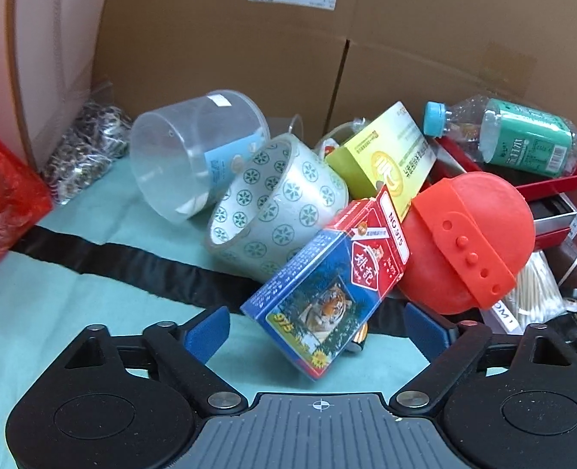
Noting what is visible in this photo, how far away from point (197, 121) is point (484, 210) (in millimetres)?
205

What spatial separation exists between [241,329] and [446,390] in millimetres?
144

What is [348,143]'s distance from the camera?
19.7 cm

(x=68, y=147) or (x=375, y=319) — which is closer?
(x=375, y=319)

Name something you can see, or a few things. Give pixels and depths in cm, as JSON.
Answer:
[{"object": "card box", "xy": [327, 282], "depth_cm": 15.7}]

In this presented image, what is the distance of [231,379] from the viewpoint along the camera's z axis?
163 millimetres

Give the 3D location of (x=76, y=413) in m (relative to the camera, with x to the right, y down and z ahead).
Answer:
(-0.047, 0.038, 0.050)

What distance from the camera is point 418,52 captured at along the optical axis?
0.250m

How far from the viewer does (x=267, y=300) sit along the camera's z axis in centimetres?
14.3

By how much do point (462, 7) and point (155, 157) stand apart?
11.82 inches

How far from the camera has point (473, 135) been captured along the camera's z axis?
0.229m

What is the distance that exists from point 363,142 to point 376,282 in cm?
9.5

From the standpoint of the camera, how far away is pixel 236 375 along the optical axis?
16.5 centimetres

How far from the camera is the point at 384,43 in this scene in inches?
9.78

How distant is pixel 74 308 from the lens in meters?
0.170

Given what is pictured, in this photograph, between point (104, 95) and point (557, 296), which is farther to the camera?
point (104, 95)

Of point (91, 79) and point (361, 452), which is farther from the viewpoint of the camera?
point (91, 79)

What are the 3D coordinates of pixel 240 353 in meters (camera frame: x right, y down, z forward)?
(-0.029, 0.069, 0.176)
